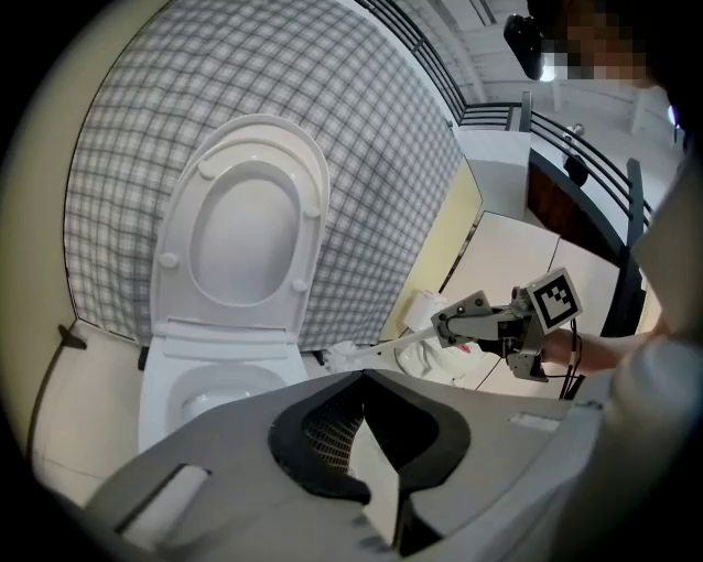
From the viewpoint of this photo, point (417,182) is 867 mm away.
The depth of point (209,248) is 318 mm.
The Euclidean distance from point (289,134) to point (295,231) measures 257 mm.
From the lens, point (289,134) is about 328 mm away.
The depth gap between point (223,311) and the farther point (361,296) is 696 mm.
From the look of it, point (292,289) is 423 mm from the camera.
The scene depth at point (295,231) is 397 mm.
The distance of point (292,289) from point (209,248) is about 226 mm.
